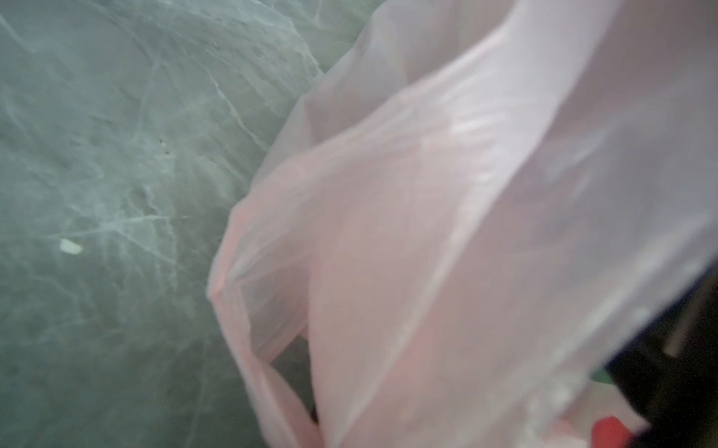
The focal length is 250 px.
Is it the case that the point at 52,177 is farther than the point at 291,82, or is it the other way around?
the point at 291,82

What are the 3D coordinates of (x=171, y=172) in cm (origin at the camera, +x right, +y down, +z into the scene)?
(-6.5, -1.9, 9.3)

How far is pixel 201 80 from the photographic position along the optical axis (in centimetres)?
10.4

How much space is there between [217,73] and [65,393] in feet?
0.378

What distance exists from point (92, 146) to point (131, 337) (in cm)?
6.2

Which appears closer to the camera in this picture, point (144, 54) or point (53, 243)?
point (53, 243)

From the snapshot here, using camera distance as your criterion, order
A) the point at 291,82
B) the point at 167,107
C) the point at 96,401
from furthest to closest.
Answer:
the point at 291,82
the point at 167,107
the point at 96,401

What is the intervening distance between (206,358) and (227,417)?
1.9cm

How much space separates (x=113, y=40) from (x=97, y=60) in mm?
10

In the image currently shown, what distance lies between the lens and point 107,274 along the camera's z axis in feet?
0.264

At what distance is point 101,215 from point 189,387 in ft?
0.199

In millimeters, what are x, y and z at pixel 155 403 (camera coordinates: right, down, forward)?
(-59, 52, 78)

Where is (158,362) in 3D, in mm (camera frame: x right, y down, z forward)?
(-60, 41, 80)

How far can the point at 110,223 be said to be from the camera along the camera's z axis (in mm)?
83

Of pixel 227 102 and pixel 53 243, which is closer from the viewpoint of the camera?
pixel 53 243

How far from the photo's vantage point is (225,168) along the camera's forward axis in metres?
0.101

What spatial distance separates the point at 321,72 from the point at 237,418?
5.61 inches

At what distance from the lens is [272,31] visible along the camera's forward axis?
122mm

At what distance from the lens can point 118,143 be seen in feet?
0.292

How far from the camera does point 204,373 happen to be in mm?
84

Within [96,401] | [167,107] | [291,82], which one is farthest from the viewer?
[291,82]

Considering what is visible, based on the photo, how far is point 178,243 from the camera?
0.293 feet

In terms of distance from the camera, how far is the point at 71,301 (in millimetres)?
76
